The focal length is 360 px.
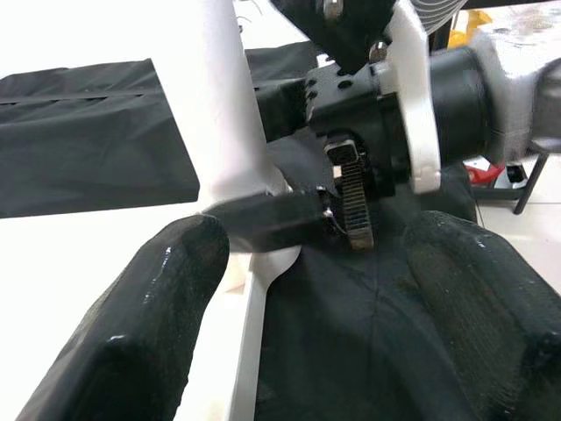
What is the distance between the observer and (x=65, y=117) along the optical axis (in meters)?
0.345

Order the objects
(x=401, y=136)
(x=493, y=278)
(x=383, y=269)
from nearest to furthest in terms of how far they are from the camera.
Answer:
(x=493, y=278), (x=401, y=136), (x=383, y=269)

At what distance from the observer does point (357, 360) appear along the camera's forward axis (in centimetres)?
15.5

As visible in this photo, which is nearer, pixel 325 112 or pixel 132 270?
pixel 132 270

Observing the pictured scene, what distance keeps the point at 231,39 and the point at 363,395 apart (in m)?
0.157

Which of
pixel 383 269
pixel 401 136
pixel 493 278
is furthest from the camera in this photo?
pixel 383 269

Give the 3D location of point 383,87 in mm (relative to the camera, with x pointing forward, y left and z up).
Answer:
(128, -36, 44)

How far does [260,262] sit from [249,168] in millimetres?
45

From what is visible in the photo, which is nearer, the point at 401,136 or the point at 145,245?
the point at 145,245

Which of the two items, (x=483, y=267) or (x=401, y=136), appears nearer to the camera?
(x=483, y=267)

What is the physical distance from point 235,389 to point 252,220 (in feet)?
0.208

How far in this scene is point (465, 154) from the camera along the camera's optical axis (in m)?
0.146

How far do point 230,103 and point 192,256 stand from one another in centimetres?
10.0

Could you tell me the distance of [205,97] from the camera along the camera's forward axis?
0.511 feet

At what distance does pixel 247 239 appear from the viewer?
0.149 meters

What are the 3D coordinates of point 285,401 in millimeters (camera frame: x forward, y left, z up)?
(148, -1, -80)

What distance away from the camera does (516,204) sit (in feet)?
3.070

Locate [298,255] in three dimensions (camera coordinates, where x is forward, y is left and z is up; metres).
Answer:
(0.197, -0.008, -0.025)

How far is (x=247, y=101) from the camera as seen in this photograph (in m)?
0.163

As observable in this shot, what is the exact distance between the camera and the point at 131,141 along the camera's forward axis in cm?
30.5

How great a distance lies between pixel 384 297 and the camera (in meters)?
0.172

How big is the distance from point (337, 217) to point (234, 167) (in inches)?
2.23

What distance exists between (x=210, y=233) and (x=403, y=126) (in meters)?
0.082
